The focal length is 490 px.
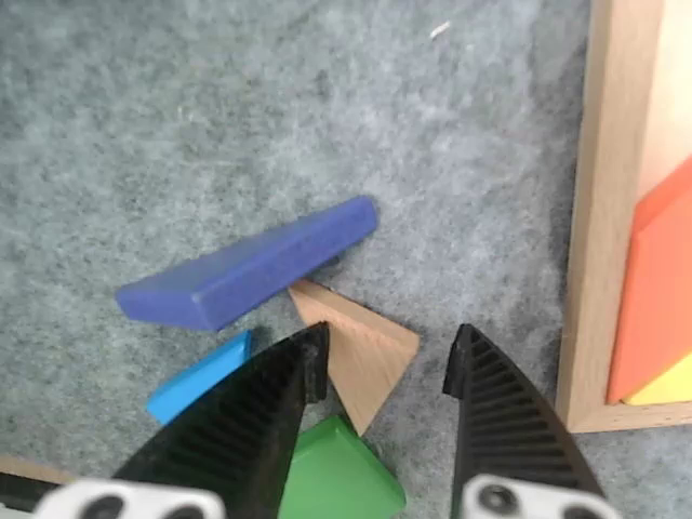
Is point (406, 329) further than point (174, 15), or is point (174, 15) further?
point (406, 329)

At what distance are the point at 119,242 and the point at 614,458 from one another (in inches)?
6.07

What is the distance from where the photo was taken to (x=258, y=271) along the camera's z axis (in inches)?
3.63

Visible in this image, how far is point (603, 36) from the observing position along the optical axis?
0.094 meters

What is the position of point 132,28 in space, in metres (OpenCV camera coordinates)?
(-0.041, -0.045, 0.098)

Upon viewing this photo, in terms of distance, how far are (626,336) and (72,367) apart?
142mm

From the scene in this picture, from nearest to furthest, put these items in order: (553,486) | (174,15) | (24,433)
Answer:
(553,486), (174,15), (24,433)

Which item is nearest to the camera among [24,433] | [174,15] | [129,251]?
[174,15]

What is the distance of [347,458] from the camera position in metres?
0.135

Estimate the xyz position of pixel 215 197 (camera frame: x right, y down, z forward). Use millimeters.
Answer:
(-29, -13, 112)

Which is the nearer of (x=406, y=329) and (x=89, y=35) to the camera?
(x=89, y=35)

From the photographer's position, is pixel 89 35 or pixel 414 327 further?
pixel 414 327

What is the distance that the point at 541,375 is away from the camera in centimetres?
13.5

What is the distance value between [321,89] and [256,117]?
15 mm

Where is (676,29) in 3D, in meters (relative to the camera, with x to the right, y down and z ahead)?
(0.067, -0.045, 0.097)

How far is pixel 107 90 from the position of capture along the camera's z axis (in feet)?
0.336

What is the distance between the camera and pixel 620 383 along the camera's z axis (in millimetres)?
127

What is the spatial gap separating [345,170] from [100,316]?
0.237 feet

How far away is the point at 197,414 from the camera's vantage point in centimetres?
8.9

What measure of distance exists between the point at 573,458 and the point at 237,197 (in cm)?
8.4

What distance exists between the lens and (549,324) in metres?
0.127

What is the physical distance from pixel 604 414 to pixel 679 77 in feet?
0.283

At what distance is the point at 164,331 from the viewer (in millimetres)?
127
